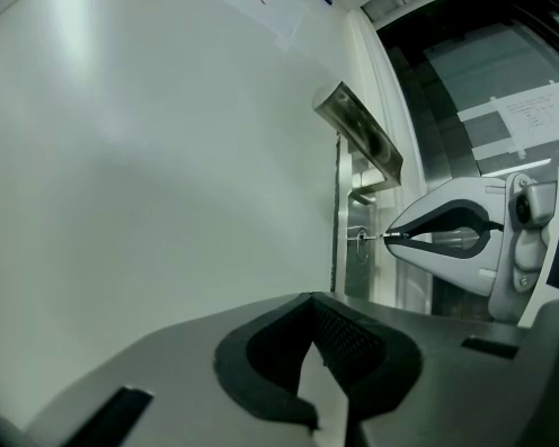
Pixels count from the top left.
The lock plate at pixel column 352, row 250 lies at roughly 0.160 metres from the camera.
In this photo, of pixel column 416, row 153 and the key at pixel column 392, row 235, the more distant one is pixel column 416, row 153.
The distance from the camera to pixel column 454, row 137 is 0.363 metres.
